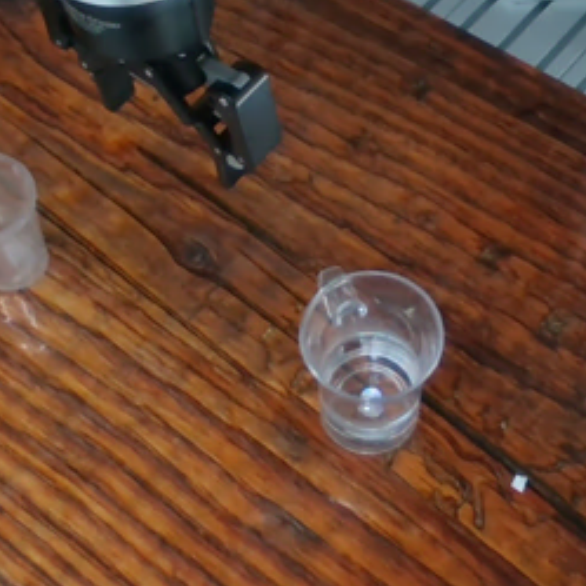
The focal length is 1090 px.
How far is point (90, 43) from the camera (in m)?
0.53
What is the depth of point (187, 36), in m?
0.53
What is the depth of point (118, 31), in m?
0.51
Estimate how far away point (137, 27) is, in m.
0.51
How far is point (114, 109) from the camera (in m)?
0.66
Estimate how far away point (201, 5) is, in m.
0.53
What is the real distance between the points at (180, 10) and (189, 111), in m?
0.07
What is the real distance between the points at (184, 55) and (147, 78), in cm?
3.3
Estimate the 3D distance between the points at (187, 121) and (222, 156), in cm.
2.9
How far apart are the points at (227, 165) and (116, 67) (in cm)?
9.4
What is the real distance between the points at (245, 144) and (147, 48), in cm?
7.3
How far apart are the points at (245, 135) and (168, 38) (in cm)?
6.5
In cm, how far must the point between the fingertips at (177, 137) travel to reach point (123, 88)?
4.5
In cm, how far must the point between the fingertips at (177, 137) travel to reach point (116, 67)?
5.4
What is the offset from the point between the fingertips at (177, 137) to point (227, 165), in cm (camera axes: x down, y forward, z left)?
1.9, -3.8, -3.5
